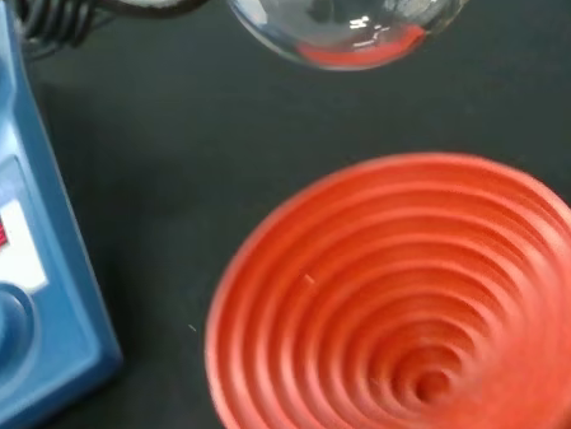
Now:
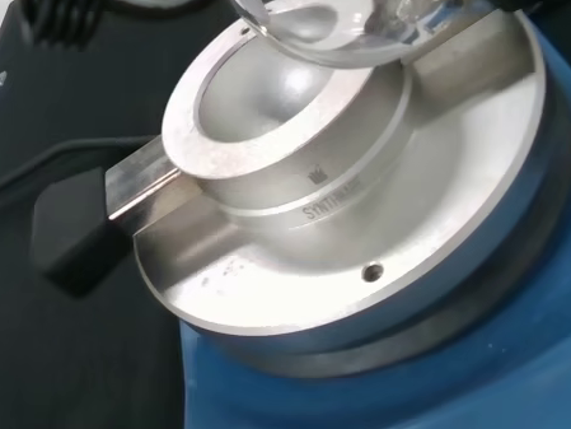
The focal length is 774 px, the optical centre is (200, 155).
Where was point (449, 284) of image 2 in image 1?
out of view
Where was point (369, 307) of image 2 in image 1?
out of view
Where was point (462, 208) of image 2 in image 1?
out of view
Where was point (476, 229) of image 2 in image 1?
out of view
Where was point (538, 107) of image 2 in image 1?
out of view
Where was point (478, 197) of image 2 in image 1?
out of view
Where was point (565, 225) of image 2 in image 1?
out of view
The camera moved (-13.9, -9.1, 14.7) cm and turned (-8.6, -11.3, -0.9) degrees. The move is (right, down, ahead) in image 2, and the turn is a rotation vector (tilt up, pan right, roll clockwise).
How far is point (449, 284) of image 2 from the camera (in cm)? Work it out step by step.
In image 1: out of view, so can't triangulate
Depth by eye ≈ 20.2 cm
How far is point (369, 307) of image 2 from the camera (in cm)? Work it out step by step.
In image 1: out of view, so can't triangulate
Depth by eye ≈ 19.9 cm
